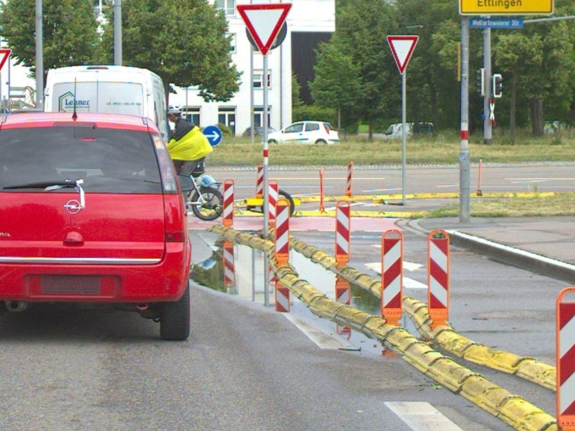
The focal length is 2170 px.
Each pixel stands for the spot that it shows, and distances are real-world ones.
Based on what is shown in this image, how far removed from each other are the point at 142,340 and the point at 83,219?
1.04 m

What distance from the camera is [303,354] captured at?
1458 centimetres

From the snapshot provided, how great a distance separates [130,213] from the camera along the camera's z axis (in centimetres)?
1486

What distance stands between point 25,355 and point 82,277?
76 cm

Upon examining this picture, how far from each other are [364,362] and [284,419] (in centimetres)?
304

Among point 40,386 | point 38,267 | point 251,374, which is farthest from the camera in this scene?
point 38,267

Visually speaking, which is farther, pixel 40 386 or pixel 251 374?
pixel 251 374

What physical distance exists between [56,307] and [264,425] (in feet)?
15.1

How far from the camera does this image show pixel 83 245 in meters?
14.8

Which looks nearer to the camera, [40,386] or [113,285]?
[40,386]

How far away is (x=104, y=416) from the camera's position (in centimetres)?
1125

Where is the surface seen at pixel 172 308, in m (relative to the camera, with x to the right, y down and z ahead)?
(-0.81, 0.65, 15.35)

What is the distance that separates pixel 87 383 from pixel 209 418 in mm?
1532

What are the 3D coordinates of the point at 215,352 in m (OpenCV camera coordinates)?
(-0.49, 0.92, 14.70)

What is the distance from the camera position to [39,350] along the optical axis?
1451 cm

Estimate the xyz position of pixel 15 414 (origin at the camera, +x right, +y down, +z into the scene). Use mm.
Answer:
(-1416, 1030, 11278)

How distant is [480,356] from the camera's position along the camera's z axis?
14.3 meters

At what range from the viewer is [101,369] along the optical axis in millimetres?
13366

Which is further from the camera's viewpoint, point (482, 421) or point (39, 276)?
point (39, 276)

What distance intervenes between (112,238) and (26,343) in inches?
37.6

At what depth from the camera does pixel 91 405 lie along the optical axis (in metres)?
11.6

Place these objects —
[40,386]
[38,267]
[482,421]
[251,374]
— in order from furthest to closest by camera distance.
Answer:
[38,267], [251,374], [40,386], [482,421]

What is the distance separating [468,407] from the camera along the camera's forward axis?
39.7ft
